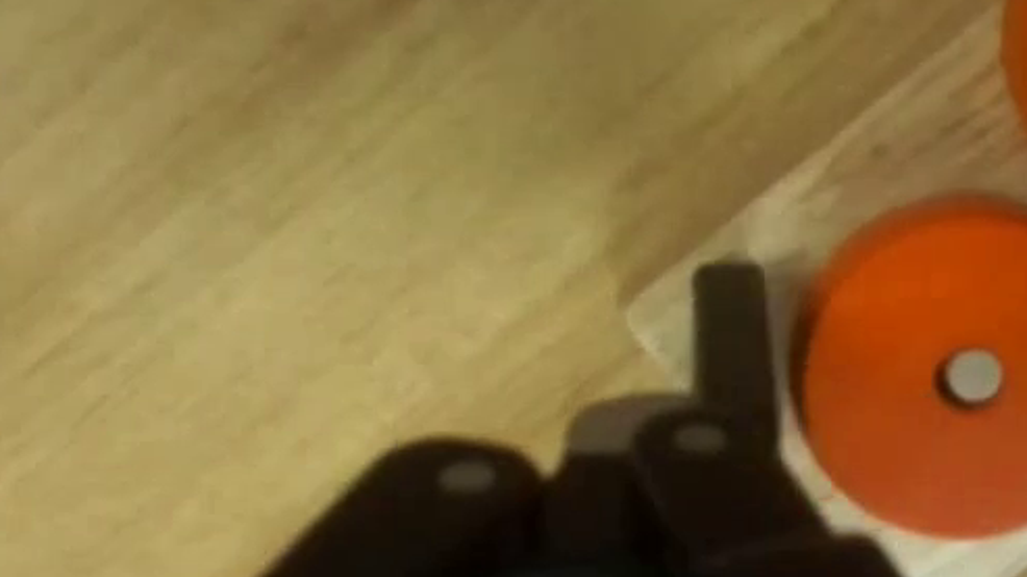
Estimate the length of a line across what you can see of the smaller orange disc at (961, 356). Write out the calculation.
Real size ≈ 3.6 cm
Edge pixels: (936, 202), (991, 535)
Size in pixels = √((991 − 936)² + (535 − 202)²) = 338 px
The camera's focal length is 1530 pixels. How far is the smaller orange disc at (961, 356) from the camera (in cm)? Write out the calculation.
Distance = focal length × real size ÷ size in pixels = 1530 × 3.6 ÷ 338 = 16.3 cm
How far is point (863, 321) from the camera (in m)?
0.159
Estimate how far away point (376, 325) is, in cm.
18.2
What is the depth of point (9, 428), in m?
0.185
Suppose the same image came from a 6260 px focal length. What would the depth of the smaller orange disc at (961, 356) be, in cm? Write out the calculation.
Distance = focal length × real size ÷ size in pixels = 6260 × 3.6 ÷ 338 = 66.7 cm
